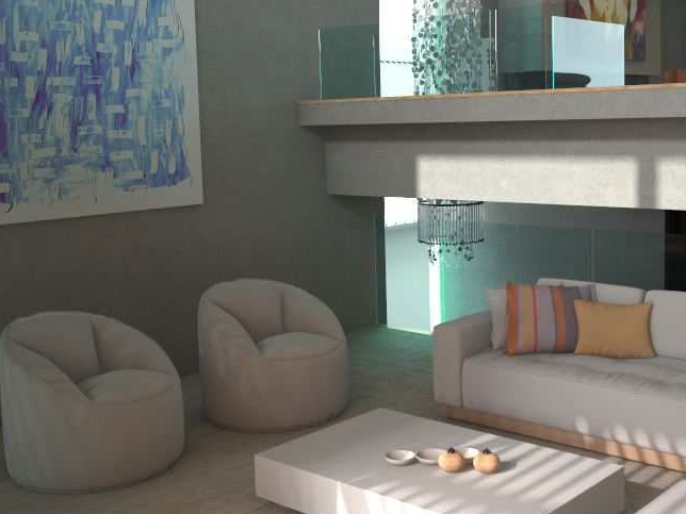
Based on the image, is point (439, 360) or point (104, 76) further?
point (104, 76)

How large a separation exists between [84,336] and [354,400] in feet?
5.87

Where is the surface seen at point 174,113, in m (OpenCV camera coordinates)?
(-1.18, -1.00, 6.59)

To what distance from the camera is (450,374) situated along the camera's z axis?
5.58 m

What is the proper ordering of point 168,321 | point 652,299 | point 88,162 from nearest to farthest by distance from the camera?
point 652,299
point 88,162
point 168,321

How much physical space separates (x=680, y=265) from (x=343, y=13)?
343 cm

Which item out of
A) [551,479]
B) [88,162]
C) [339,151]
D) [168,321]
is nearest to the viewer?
[551,479]

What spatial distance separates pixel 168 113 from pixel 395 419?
9.42ft

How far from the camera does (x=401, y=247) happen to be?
7980 millimetres

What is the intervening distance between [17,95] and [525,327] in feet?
11.0

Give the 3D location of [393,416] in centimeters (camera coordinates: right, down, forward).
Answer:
(27, 84, 498)

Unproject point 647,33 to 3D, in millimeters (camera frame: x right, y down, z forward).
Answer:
(1858, -1365, 5615)

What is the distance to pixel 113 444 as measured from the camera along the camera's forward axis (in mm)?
4751

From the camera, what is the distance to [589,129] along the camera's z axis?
19.9 feet

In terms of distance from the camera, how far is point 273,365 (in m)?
5.50

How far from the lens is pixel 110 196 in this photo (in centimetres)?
628

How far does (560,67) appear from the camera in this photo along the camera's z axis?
19.9 feet

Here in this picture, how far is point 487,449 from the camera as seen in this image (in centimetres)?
414

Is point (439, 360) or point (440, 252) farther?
point (440, 252)

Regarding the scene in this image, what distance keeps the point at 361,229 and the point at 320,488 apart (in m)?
4.13

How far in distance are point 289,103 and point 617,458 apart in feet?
12.6

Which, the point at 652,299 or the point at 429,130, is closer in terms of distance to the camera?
the point at 652,299

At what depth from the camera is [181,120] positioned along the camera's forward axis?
6637mm
